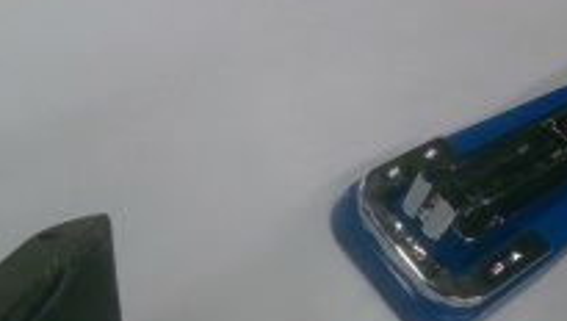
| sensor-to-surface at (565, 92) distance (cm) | 24.4 |
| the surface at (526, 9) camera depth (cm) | 29.6 |
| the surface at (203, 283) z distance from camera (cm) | 17.4 |
